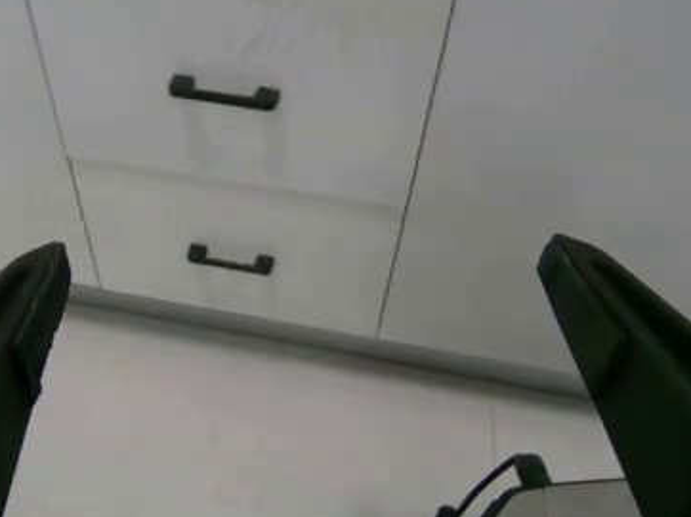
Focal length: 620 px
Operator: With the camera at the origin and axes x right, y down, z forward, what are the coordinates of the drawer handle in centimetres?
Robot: [-0.4, -18.3, 54.7]
